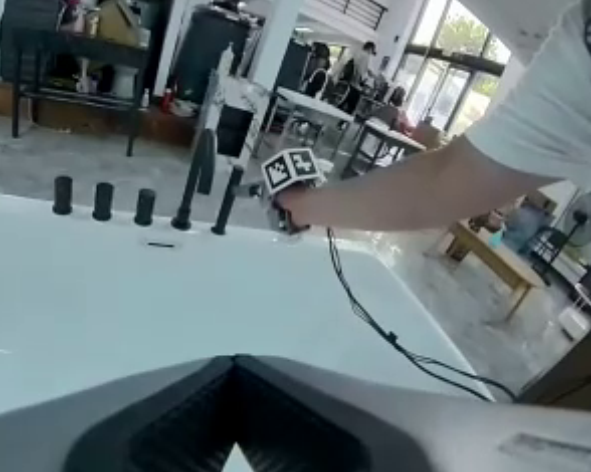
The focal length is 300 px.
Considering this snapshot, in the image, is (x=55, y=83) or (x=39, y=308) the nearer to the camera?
(x=39, y=308)

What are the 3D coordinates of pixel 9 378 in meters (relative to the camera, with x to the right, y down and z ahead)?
(-0.418, 0.234, 0.313)

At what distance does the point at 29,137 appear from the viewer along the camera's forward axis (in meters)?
1.723

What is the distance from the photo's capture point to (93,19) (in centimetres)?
170.5

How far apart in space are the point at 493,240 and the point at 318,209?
8.211 ft

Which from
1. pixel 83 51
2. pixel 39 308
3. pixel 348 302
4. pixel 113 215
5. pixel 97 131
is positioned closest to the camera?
pixel 39 308

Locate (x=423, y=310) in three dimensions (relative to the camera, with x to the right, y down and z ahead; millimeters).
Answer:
(392, 226, 924)

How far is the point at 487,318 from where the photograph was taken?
241.7cm

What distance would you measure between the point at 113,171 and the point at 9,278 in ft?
5.617

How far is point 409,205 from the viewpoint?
1.490 feet

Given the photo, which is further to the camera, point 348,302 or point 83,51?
point 83,51

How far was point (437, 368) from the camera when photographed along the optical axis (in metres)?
0.736

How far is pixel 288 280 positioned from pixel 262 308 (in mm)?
135

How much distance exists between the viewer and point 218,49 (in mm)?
2483

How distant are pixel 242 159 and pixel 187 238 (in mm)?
1970

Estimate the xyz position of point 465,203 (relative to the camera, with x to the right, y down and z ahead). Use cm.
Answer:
(23.9, -4.1, 41.4)

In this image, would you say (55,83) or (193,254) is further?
(55,83)

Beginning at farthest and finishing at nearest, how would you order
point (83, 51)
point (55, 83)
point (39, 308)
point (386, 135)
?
point (386, 135) > point (55, 83) > point (83, 51) > point (39, 308)

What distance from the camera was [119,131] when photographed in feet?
7.950

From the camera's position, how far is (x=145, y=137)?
249.3cm

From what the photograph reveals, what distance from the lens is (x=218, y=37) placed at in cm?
241.7

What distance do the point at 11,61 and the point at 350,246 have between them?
3085 mm

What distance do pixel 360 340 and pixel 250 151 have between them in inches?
84.99
